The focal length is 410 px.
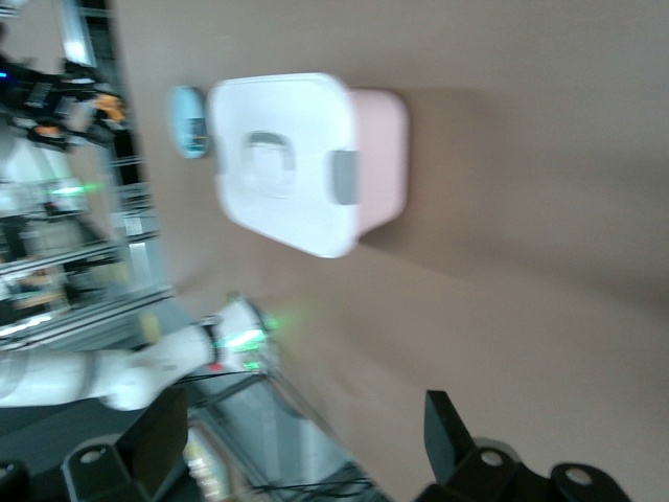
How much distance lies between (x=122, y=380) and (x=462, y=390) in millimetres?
689

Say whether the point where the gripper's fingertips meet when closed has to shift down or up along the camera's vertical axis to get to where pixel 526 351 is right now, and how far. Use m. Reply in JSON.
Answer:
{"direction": "down", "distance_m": 0.075}

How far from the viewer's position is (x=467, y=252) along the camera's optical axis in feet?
1.87

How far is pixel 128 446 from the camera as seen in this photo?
11.4 centimetres

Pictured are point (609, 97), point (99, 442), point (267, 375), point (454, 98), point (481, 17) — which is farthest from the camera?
point (267, 375)

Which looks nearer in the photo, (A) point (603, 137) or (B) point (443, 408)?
(B) point (443, 408)

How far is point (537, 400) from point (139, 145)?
1457 millimetres

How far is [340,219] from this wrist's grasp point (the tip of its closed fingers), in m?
0.37

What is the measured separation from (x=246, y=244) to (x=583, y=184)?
79.8cm

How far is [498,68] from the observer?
0.47 m

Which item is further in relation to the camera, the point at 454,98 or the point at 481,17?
the point at 454,98

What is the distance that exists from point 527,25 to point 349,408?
78.6 centimetres

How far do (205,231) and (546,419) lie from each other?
100.8 cm

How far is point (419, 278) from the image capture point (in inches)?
25.61

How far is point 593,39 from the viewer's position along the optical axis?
39.4 centimetres

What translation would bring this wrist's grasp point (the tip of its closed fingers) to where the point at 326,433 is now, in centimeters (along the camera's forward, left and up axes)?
(86.2, 1.6, -40.0)

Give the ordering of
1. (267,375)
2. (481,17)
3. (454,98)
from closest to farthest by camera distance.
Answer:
1. (481,17)
2. (454,98)
3. (267,375)

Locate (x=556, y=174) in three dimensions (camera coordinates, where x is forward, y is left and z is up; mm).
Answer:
(454, -248, 89)

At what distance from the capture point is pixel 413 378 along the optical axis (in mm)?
728

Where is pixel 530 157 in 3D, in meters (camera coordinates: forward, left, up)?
(0.470, -0.226, 0.111)

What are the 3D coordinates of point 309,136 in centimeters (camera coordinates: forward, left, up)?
(50.8, 3.4, 14.6)

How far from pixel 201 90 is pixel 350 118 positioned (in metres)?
0.69

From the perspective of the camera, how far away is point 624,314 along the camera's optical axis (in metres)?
0.44

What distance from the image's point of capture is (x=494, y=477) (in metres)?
0.10

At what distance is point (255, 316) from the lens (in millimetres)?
1110

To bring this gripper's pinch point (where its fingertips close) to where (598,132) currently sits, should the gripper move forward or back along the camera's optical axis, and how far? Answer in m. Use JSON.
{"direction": "forward", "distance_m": 0.249}
